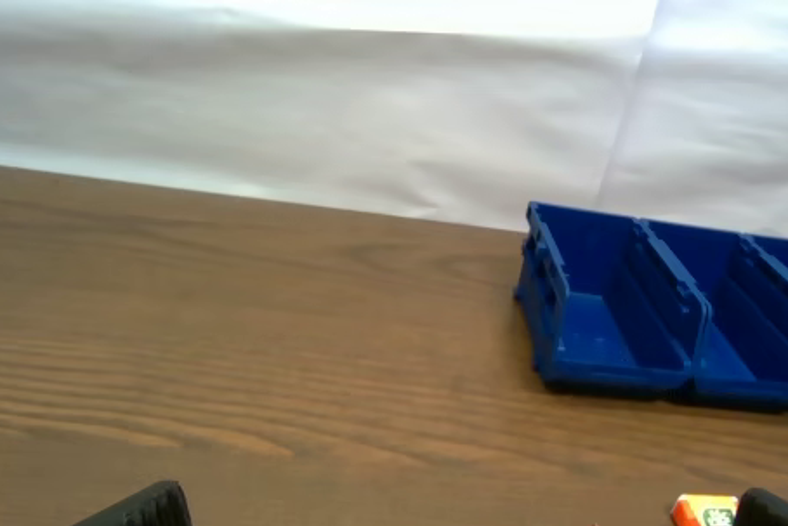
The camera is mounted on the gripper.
Question: Say the robot moves its gripper 0.39 m forward in the direction it's pointing. Would the fingertips end up past where they'd be level with the orange box near column 702, row 512?
Answer: yes

Question: The gripper should line up with the orange box near column 702, row 512; which way should it move sideways?
Answer: right

